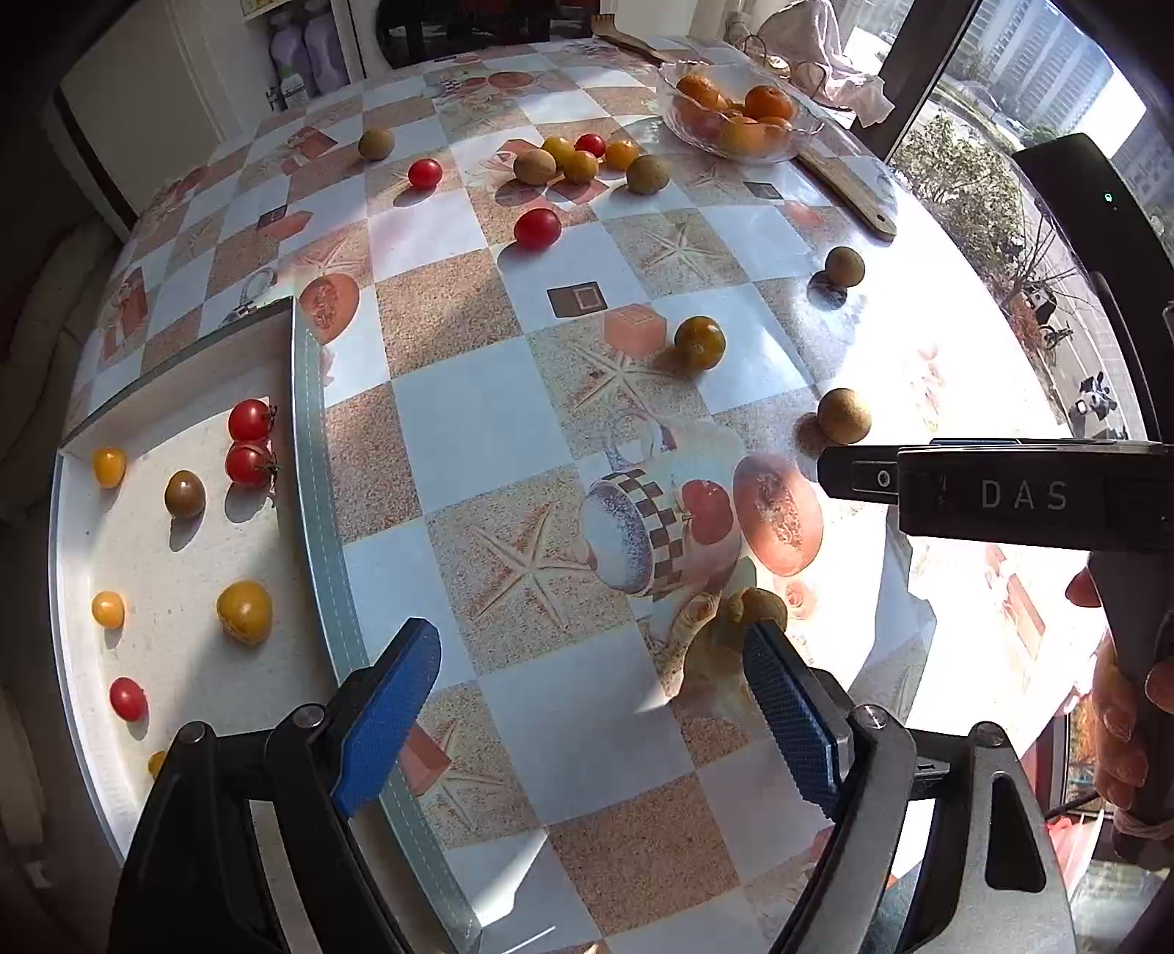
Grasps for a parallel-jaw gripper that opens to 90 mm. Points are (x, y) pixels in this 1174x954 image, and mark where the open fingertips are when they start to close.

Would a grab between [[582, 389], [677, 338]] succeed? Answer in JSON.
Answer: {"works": false, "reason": "finger_hits_object"}

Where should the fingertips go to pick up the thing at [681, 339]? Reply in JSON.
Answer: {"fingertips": [[650, 332], [739, 375]]}

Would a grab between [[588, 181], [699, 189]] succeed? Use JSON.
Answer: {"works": false, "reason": "blocked"}

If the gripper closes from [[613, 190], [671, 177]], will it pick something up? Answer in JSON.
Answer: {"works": true}

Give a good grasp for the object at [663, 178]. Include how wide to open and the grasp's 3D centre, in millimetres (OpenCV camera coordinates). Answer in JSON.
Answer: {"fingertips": [[608, 178], [683, 192]], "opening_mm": 47, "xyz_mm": [33, -191, 224]}

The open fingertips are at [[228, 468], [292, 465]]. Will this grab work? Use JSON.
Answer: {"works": true}

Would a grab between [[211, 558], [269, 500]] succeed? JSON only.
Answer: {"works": false, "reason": "slips"}

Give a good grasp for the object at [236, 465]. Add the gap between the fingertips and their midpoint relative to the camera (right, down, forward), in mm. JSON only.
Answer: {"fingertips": [[225, 504], [293, 435]], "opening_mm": 47, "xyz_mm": [-148, -14, 160]}

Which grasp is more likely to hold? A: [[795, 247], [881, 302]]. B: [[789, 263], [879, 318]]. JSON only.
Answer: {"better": "A", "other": "slips"}

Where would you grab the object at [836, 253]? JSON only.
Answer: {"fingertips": [[795, 253], [880, 297]]}

